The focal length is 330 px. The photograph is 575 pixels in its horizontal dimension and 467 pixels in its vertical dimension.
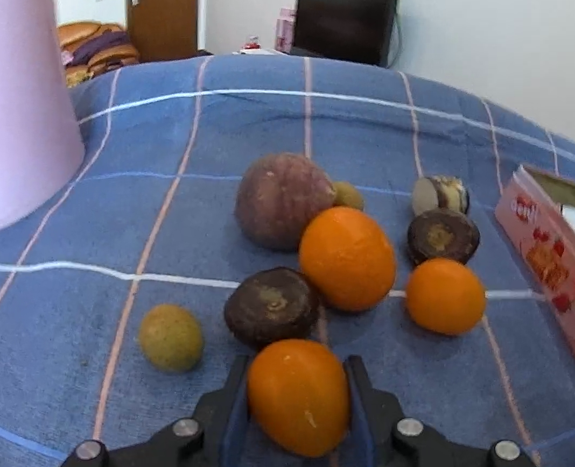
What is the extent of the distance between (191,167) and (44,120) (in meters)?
0.12

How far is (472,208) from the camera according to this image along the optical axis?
0.752ft

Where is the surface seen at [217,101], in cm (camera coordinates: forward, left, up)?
(25.5, 5.7, 11.1)

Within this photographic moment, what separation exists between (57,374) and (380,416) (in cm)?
12.8

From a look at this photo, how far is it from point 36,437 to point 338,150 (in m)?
0.26

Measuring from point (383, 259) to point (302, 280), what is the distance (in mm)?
35

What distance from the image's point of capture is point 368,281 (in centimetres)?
12.9

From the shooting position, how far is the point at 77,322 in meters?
0.13

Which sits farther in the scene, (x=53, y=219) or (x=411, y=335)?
(x=53, y=219)

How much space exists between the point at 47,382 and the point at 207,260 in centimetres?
9.9

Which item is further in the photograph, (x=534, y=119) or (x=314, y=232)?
(x=534, y=119)

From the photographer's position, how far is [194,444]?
0.215 ft

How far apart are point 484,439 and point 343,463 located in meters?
0.06

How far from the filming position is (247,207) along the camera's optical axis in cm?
15.8

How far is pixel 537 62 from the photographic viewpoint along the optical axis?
2.672 feet

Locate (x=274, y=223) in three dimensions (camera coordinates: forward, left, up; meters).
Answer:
(0.153, 0.006, 0.005)

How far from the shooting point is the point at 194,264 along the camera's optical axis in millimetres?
160

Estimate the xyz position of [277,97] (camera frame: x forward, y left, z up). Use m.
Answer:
(0.255, 0.009, 0.113)

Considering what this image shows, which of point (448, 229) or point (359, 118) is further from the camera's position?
point (359, 118)

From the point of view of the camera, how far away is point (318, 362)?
0.10 m

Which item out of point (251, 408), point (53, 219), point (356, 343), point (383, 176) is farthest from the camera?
point (383, 176)

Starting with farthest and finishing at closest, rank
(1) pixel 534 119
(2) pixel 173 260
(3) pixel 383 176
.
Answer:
(1) pixel 534 119, (3) pixel 383 176, (2) pixel 173 260

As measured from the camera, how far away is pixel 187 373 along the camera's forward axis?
11.7cm
